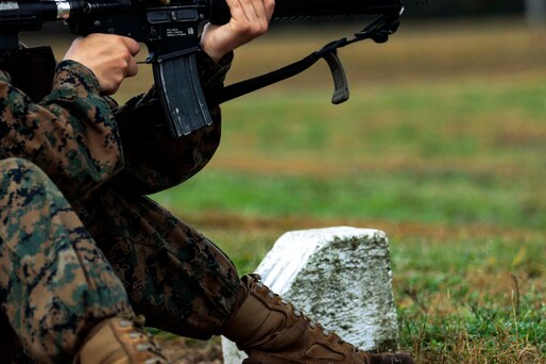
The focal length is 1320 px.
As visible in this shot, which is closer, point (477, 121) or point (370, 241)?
point (370, 241)

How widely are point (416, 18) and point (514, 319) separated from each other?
179ft

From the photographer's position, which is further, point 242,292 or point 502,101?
point 502,101

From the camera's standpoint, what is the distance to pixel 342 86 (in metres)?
5.09

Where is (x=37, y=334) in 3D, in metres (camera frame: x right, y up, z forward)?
(-0.63, -0.41, 3.53)

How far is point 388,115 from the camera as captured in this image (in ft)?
85.7

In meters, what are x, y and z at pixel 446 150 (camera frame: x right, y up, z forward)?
(2.77, 0.50, 21.33)

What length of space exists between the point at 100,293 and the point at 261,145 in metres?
19.1

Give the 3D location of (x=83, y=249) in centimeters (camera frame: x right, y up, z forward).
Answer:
(-52, -18, 359)

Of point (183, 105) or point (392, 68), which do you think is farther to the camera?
point (392, 68)

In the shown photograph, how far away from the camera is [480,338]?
17.4 feet

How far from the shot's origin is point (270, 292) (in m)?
4.71

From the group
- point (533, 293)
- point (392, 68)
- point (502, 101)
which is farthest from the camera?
point (392, 68)

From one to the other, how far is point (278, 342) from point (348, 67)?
33.9m

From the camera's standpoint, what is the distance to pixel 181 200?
12.8m

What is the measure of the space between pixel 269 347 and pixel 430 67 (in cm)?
3374

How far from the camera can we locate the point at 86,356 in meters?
3.58

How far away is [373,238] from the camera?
17.5ft

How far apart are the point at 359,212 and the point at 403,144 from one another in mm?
10044

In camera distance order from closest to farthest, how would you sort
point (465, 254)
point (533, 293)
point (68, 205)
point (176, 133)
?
point (68, 205) < point (176, 133) < point (533, 293) < point (465, 254)

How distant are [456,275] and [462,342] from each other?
1.71 metres

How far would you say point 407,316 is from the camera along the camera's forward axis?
5.85 meters

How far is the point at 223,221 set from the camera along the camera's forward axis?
429 inches
